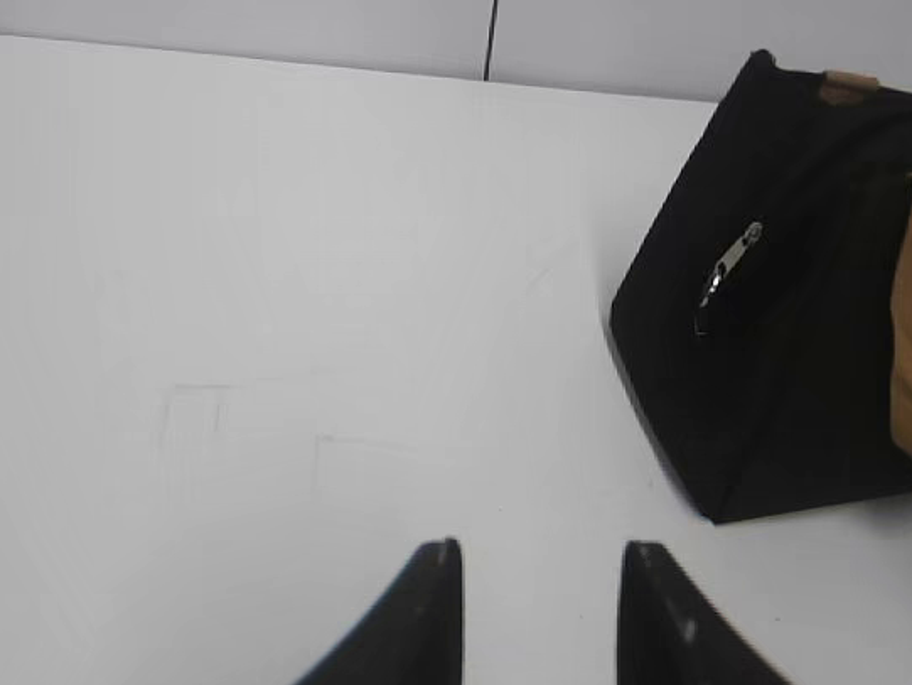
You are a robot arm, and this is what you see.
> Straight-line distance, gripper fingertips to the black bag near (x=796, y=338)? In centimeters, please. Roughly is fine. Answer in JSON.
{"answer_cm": 26}
